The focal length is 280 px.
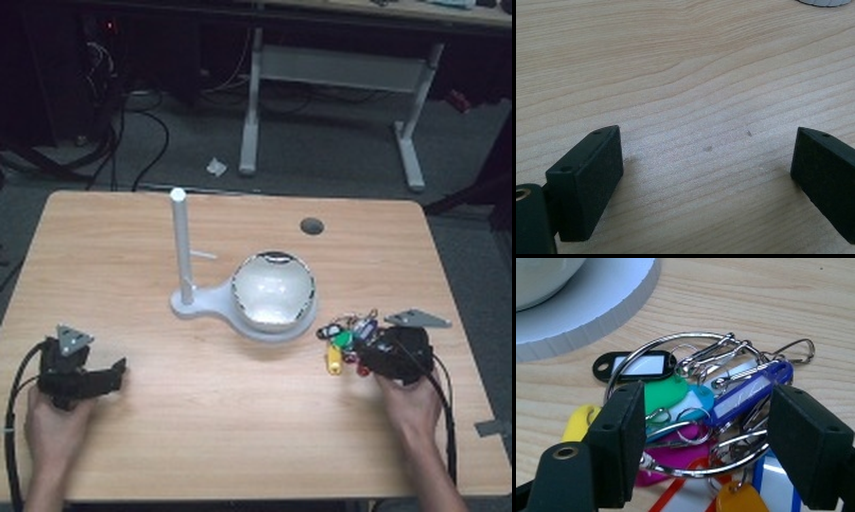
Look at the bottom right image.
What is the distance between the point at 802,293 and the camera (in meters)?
0.189

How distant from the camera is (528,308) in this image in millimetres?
169

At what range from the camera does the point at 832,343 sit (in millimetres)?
167

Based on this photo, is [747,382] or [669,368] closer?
[747,382]

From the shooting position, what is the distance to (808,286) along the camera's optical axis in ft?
0.632

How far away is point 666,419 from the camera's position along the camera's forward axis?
13.6 centimetres

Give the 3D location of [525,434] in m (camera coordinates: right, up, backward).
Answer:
(-0.082, -0.025, -0.141)

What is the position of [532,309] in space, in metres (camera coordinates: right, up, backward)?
(-0.092, 0.045, -0.169)

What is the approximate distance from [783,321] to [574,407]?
0.135 metres

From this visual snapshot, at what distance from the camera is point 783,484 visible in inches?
4.73

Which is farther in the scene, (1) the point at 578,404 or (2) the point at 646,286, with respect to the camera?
(2) the point at 646,286

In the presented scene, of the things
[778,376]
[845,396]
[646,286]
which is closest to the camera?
[778,376]

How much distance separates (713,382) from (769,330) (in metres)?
0.054

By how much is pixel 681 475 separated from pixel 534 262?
11.7cm

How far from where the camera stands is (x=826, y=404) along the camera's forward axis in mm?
145

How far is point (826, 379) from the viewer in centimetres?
15.4

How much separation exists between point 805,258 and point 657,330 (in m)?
0.126

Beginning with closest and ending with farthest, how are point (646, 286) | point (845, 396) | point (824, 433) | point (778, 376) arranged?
point (824, 433) < point (778, 376) < point (845, 396) < point (646, 286)

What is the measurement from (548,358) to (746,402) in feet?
0.389

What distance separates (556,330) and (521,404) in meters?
0.045

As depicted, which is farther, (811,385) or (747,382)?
(811,385)

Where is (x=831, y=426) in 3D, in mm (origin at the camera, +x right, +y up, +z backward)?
(37, -11, -70)

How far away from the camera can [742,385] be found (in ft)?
0.426
